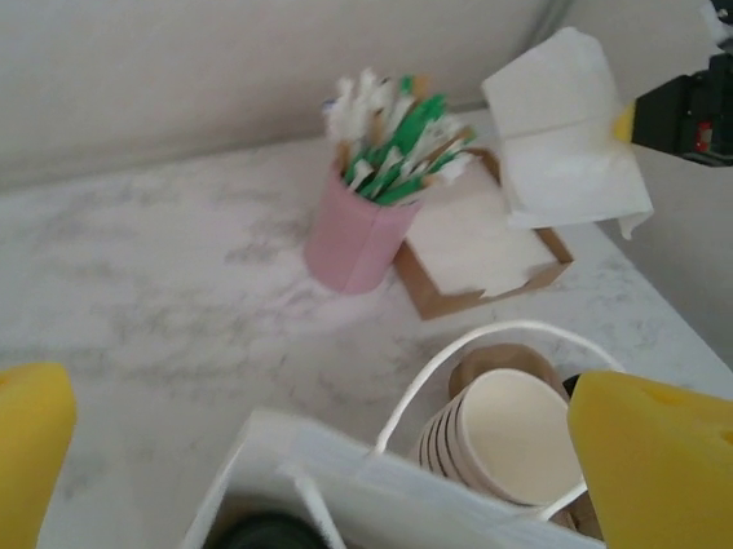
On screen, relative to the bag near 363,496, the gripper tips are higher.
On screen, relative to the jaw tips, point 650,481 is lower.
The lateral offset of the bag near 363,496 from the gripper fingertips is 2 cm to the right.
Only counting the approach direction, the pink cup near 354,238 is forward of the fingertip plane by 39 cm.
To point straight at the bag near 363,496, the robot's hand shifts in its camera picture down.
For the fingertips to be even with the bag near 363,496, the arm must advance 10 cm.
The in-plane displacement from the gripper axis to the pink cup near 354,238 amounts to 3 cm to the right and 18 cm down.
